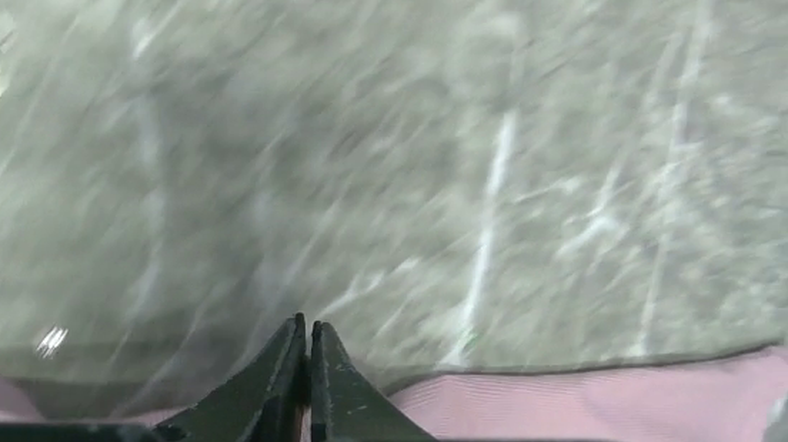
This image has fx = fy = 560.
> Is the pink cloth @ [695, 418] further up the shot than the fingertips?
No.
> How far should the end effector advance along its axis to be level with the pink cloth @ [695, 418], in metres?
0.052 m forward.
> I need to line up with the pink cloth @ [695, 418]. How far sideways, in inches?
About 8.2 in right.
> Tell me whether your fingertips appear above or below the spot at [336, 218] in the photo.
The fingertips appear below the spot at [336, 218] in the photo.
